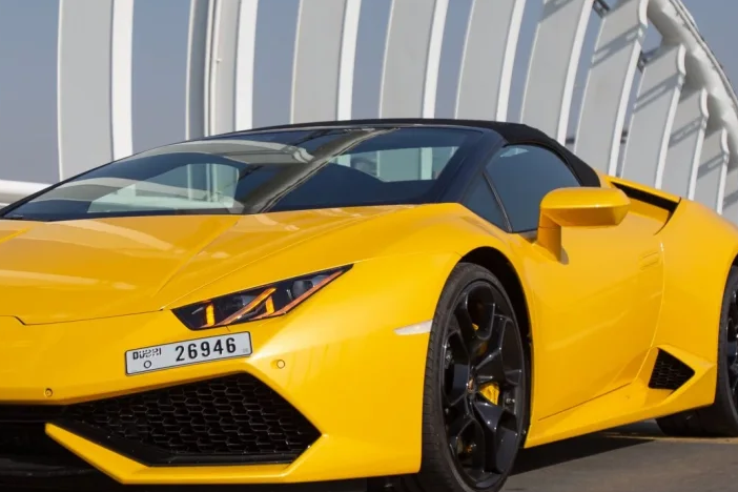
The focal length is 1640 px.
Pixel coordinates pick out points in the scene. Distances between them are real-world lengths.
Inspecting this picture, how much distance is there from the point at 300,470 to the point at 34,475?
0.64 m

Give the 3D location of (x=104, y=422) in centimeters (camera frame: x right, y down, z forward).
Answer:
(-64, 43, 394)

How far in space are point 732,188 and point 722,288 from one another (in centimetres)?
3188

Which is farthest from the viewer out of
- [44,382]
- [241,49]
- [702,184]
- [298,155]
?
[702,184]

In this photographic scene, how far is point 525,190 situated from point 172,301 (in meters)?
1.82

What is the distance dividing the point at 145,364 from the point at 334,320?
0.50m

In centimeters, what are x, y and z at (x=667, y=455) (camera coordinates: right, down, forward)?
(109, 77, 615)

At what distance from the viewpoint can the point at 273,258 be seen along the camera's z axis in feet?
14.0

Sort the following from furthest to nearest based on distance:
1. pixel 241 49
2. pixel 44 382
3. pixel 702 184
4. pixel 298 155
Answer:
pixel 702 184
pixel 241 49
pixel 298 155
pixel 44 382

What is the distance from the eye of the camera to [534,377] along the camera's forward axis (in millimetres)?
4977

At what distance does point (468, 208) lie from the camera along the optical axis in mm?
5028

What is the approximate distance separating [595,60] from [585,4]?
13.4 ft

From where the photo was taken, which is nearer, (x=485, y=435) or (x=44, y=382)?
(x=44, y=382)

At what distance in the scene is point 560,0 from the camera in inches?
1033

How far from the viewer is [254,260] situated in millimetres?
4253

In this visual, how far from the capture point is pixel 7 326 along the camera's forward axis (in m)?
4.10

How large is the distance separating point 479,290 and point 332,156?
3.12 ft

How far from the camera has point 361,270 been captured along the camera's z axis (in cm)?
427

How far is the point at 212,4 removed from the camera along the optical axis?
45.7 ft

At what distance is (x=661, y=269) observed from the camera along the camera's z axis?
6.18m

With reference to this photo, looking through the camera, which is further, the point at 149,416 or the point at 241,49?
the point at 241,49

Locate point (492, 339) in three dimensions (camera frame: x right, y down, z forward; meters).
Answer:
(0.35, 0.27, 4.77)

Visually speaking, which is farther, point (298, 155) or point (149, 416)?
point (298, 155)
